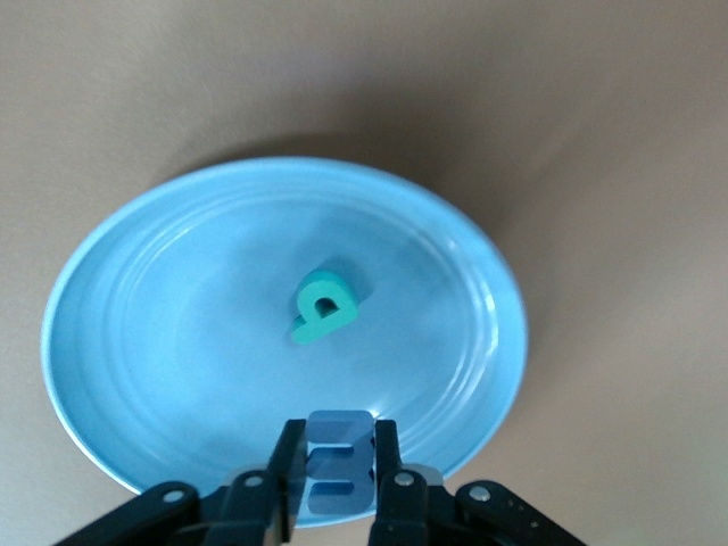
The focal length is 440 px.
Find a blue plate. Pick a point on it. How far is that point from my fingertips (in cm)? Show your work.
Where the fingertips would meet: at (339, 444), depth: about 16.4 cm
Blue plate: at (138, 341), depth: about 18.6 cm
Forward = object depth - fingertip depth = 18.6 - 16.4 = 2.2 cm
Right of the fingertips: about -8.7 cm
Down from the fingertips: about -3.5 cm
Straight-line distance = sqrt(forward^2 + right^2 + down^2) = sqrt(2.2^2 + (-8.7)^2 + (-3.5)^2) = 9.6 cm
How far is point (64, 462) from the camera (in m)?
0.22
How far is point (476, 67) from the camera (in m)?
0.16
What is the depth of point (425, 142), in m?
0.17
